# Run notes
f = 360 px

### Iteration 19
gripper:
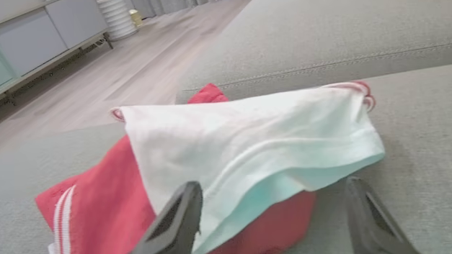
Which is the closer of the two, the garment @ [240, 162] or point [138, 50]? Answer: The garment @ [240, 162]
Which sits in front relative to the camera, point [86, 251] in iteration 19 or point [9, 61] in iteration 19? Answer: Point [86, 251] in iteration 19
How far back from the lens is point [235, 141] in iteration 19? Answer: 16.4 centimeters

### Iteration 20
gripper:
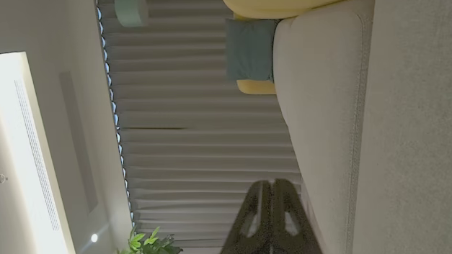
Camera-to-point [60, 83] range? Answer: 361.6 centimeters
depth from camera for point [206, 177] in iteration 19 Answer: 15.8 centimeters
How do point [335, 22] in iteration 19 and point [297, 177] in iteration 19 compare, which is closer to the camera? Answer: Point [297, 177] in iteration 19
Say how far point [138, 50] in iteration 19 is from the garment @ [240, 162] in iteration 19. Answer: 283.6 centimeters
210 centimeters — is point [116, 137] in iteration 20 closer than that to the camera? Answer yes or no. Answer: No
